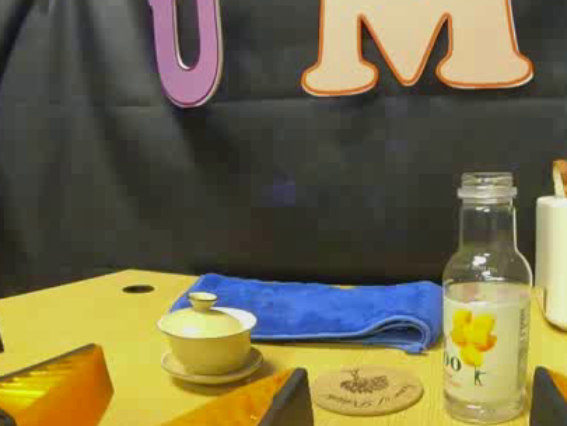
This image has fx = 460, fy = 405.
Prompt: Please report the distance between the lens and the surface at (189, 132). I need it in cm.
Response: 84.1 cm

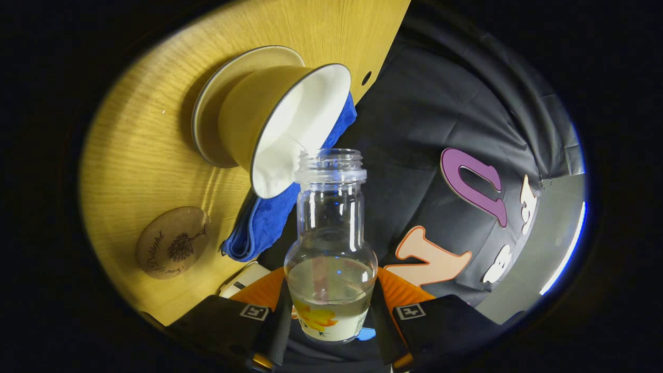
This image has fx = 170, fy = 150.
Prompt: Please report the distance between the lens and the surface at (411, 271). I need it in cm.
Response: 43.9 cm

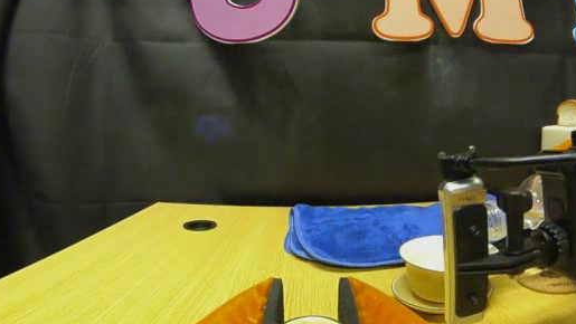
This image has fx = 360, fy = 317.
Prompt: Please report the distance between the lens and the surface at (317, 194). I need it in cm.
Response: 64.1 cm

